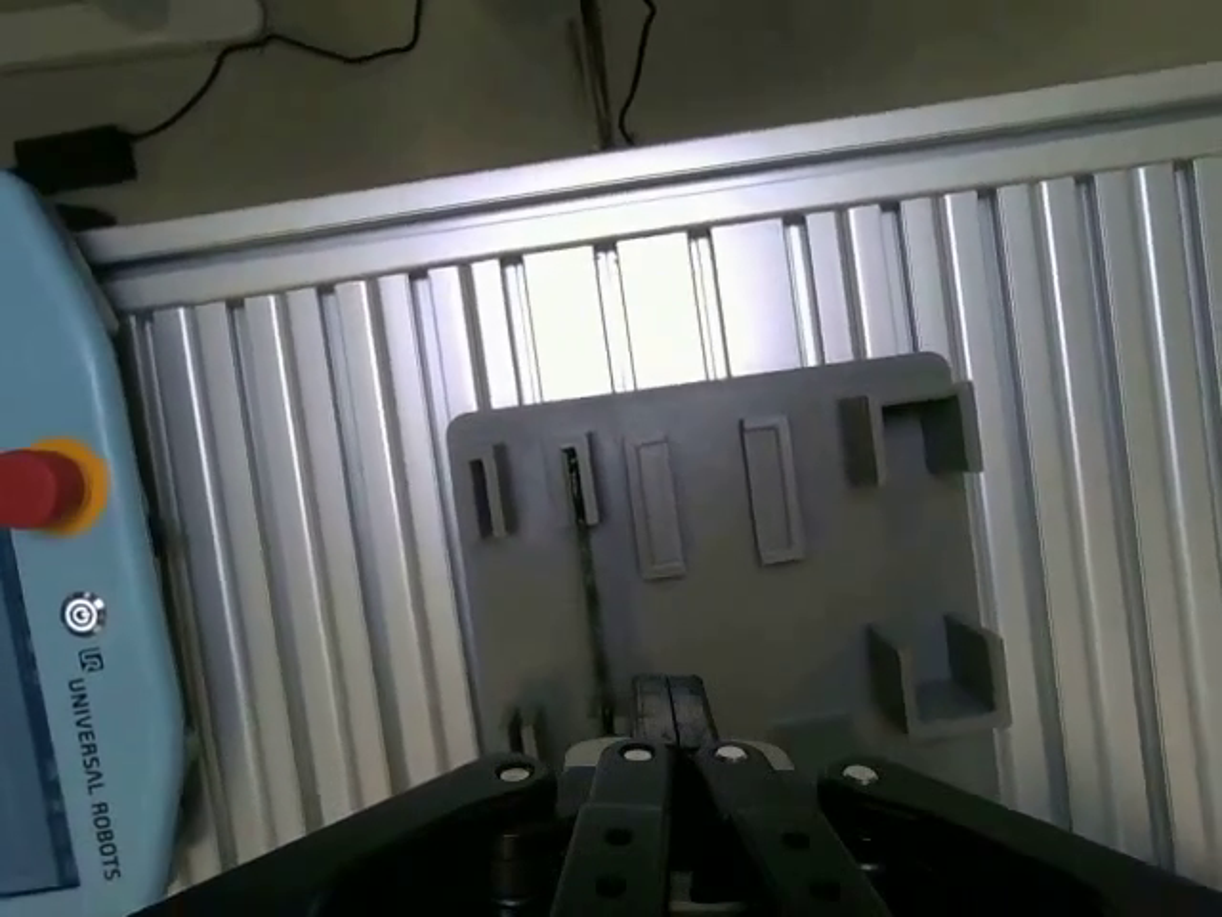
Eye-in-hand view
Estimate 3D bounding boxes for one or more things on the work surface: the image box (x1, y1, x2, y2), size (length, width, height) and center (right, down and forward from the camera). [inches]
- gray plastic fixture plate: [449, 353, 1008, 793]; [8.2, 6.7, 1.8]; [1.7, 2.1, 11.5] in

